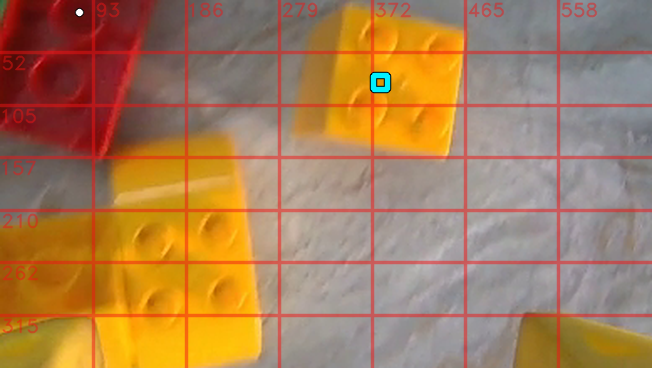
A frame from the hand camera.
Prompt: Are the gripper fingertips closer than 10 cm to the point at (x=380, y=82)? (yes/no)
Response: yes

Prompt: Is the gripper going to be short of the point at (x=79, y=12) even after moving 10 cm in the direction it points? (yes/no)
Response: no

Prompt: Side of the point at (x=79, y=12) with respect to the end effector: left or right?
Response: left

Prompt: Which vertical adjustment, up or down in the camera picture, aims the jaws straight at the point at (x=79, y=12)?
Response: up

